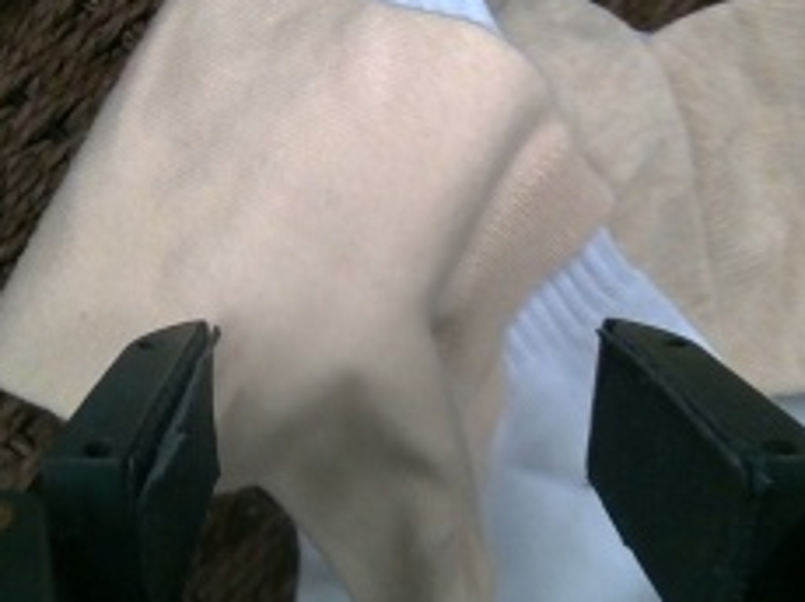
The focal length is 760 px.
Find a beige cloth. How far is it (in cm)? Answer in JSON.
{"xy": [330, 194], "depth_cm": 10.8}
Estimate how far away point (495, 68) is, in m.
0.108
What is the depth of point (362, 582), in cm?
11.1
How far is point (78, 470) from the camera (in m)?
0.066
